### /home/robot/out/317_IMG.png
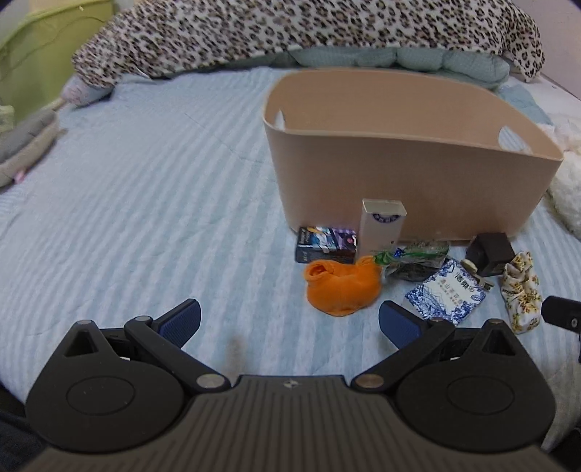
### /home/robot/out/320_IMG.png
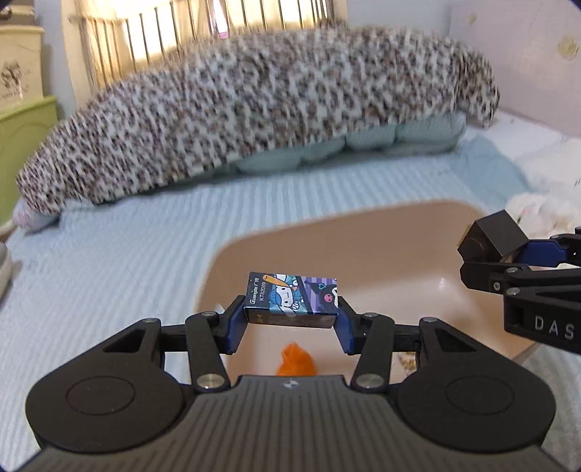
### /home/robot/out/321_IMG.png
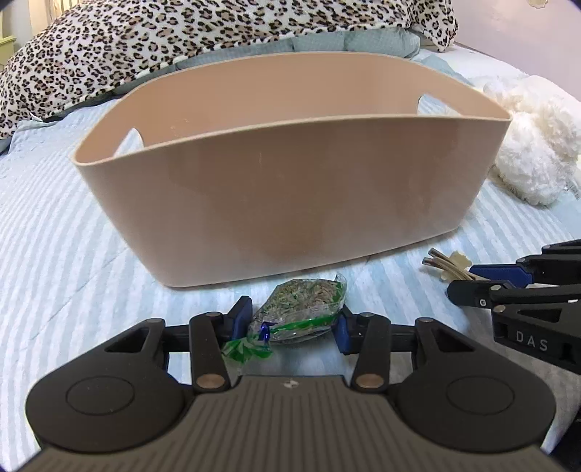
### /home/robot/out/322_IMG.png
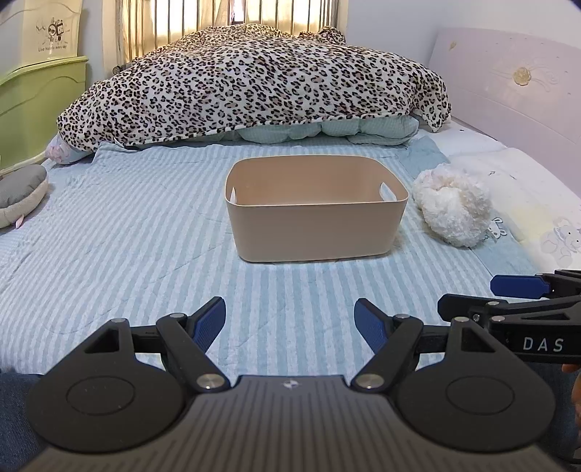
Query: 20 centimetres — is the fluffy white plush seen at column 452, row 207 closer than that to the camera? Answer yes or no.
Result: No
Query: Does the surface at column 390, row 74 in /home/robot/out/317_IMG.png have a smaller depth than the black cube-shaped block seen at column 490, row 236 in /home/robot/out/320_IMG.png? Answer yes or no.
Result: No
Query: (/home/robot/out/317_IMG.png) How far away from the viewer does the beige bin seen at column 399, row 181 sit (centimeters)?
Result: 18.3 centimetres
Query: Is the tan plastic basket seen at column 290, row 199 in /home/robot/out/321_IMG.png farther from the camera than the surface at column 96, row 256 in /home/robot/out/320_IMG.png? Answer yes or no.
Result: No
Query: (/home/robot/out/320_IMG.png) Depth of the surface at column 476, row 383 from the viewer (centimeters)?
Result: 5.0 centimetres
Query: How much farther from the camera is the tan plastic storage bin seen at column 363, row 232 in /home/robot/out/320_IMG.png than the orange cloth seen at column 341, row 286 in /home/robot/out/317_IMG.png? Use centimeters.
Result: 9.4 centimetres
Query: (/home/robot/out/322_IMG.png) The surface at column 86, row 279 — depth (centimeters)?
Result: 37.2 centimetres
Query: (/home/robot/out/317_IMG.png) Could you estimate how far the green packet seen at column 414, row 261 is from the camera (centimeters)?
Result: 18.6 centimetres
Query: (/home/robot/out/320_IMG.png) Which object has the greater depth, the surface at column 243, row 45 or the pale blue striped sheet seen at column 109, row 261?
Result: The surface at column 243, row 45
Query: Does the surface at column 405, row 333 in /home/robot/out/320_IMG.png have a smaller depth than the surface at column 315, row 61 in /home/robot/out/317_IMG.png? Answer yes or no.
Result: Yes
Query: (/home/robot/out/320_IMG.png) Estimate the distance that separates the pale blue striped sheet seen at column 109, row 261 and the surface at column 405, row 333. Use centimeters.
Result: 52.5 centimetres
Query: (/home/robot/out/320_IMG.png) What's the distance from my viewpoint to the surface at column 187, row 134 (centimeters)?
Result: 57.3 centimetres
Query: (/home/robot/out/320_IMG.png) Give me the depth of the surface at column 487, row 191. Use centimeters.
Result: 48.2 centimetres
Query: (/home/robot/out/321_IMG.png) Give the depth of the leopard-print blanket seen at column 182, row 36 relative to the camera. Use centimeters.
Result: 46.0 centimetres
